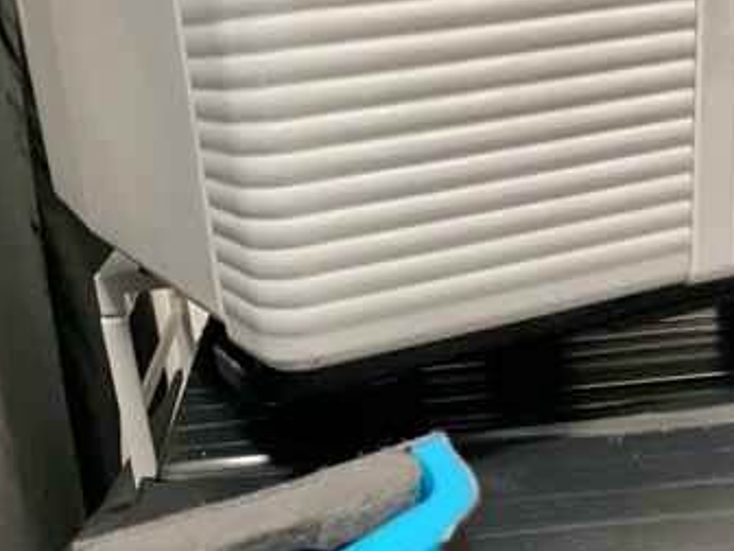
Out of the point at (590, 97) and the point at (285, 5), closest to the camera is the point at (285, 5).
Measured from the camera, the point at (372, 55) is 19.3 centimetres away.
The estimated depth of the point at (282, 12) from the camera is 18.7 centimetres.
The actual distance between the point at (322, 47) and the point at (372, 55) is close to 1.0 centimetres.
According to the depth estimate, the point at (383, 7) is 19.2 centimetres from the camera.
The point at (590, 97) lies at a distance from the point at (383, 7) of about 5.3 centimetres.
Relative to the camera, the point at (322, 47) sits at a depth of 19.0 centimetres.
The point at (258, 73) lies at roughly 18.9 centimetres from the camera.
